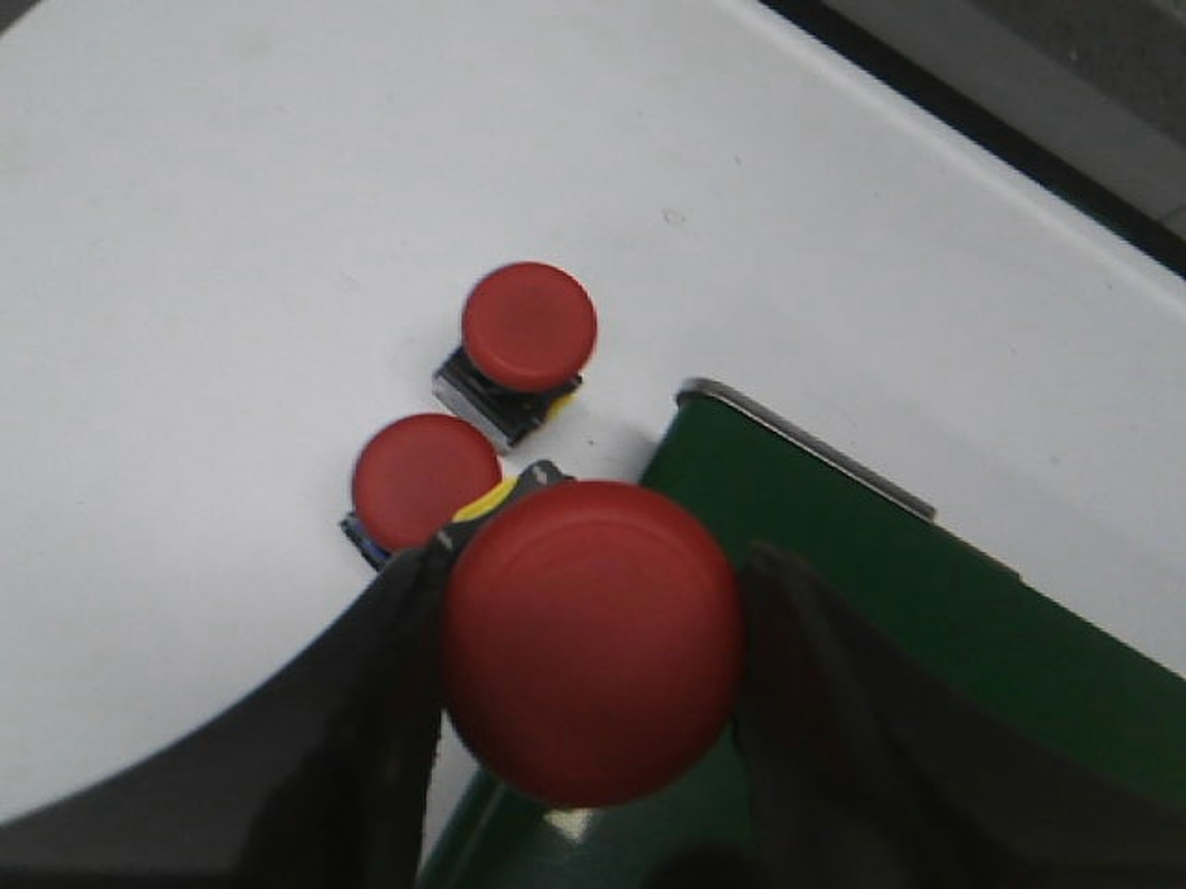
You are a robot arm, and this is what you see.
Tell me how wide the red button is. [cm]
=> 3.8 cm
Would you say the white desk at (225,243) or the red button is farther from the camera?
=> The white desk
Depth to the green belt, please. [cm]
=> 25.8 cm
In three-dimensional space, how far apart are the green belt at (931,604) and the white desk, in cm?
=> 25.5 cm
